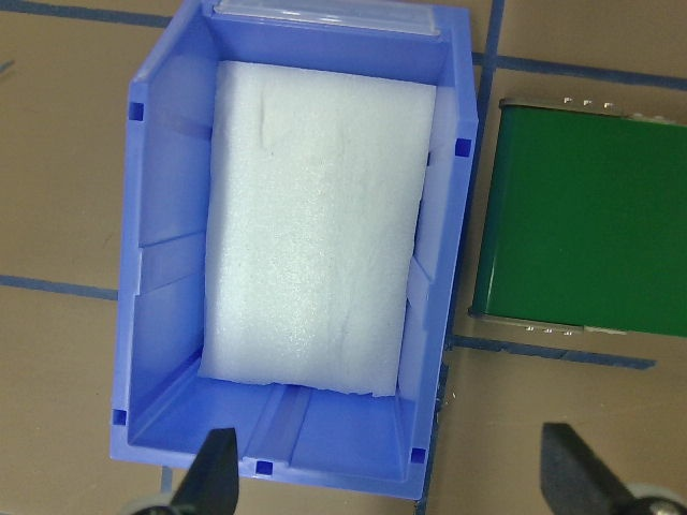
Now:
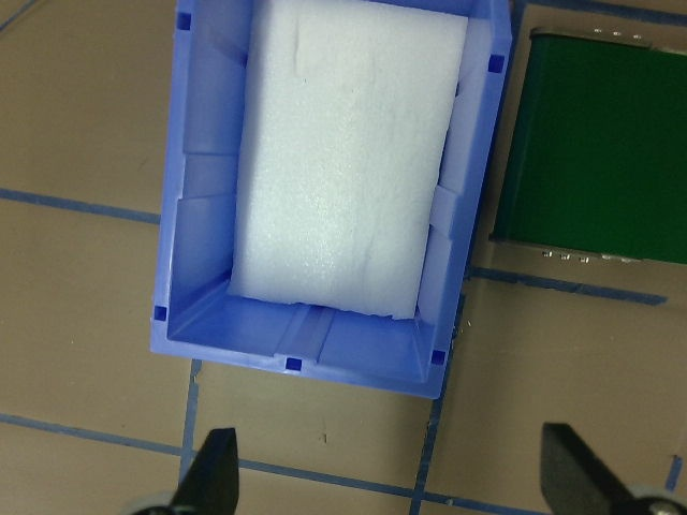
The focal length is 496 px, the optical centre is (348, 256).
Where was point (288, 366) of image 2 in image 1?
[258, 470]
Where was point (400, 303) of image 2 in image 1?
[380, 379]
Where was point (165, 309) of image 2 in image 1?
[125, 412]
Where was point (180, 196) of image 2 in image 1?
[138, 293]
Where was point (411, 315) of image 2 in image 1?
[392, 392]
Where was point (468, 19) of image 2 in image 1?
[436, 88]
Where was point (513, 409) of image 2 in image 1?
[504, 482]
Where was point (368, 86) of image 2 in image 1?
[337, 158]
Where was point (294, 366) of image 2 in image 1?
[265, 470]
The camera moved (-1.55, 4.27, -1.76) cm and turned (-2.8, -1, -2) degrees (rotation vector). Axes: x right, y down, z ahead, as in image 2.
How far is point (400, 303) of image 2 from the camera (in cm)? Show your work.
Match in image 1: (380, 379)
Lens distortion: small
With the camera's turn undone = (380, 379) rotated by (2.8, 1, 2) degrees = (384, 355)
Disparity in y = 355 − 303 = 52 px
Pixels from centre = 355 − 256 = 99 px
Depth = (focal length × move down − pixels from centre × move ahead) ÷ disparity = (496 × 4.27 − 99 × (-1.76)) ÷ 52 = (2117.92 − (-174.24)) ÷ 52 = 2292.16 ÷ 52 = 44.1 cm
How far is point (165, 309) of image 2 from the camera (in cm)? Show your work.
Match in image 1: (125, 412)
Lens distortion: small
With the camera's turn undone = (125, 412) rotated by (2.8, 1, 2) degrees = (133, 377)
Disparity in y = 377 − 309 = 68 px
Pixels from centre = 377 − 256 = 121 px
Depth = (focal length × move down − pixels from centre × move ahead) ÷ disparity = (496 × 4.27 − 121 × (-1.76)) ÷ 68 = (2117.92 − (-212.96)) ÷ 68 = 2330.88 ÷ 68 = 34.3 cm
